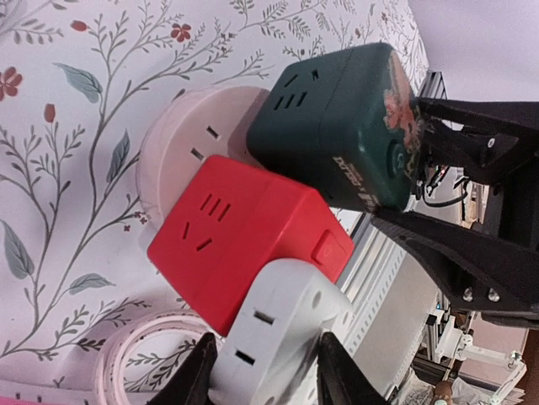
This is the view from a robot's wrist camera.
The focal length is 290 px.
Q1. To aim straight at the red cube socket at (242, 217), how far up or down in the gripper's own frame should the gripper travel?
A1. Up by 3.9 cm

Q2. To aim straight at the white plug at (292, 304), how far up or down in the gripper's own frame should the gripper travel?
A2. Up by 2.9 cm

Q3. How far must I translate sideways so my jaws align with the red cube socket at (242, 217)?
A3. Left by 0.9 cm

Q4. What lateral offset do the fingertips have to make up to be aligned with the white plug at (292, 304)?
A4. Right by 0.7 cm

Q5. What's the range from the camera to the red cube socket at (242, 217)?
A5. 10.0 cm

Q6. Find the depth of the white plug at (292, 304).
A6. 7.5 cm

